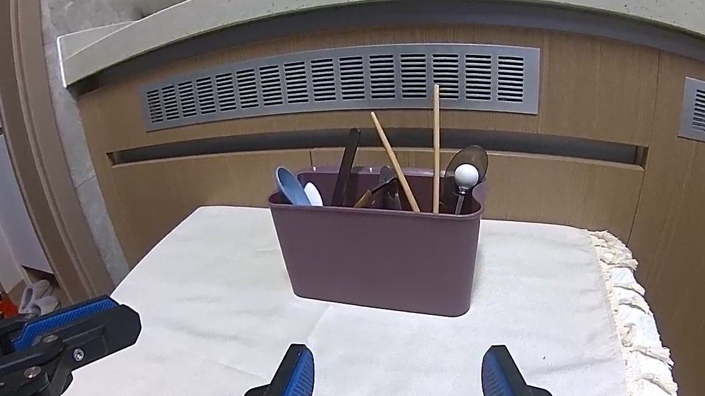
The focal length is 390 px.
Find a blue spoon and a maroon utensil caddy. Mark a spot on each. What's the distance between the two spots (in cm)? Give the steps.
Blue spoon: at (289, 183), depth ≈ 34.0 cm
Maroon utensil caddy: at (365, 257), depth ≈ 33.1 cm
Gap in the image plane ≈ 9.8 cm
Depth gap = 34.0 - 33.1 = 0.9 cm
Straight-line distance = sqrt(gap in the image plane^2 + depth gap^2) = sqrt(9.8^2 + 0.9^2) = 9.8 cm
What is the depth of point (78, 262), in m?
0.573
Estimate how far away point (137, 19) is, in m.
0.603
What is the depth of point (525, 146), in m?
0.446
